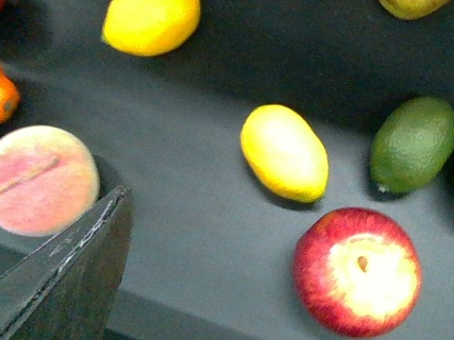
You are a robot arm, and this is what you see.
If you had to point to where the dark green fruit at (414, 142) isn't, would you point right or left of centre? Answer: left
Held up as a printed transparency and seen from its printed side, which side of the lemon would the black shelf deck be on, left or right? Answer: right
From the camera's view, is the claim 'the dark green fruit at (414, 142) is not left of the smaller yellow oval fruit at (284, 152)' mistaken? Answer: no
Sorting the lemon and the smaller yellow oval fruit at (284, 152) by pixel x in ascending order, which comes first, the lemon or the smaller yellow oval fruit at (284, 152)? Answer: the lemon
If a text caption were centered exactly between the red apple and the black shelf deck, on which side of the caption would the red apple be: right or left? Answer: right
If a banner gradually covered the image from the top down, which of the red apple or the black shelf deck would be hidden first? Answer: the black shelf deck
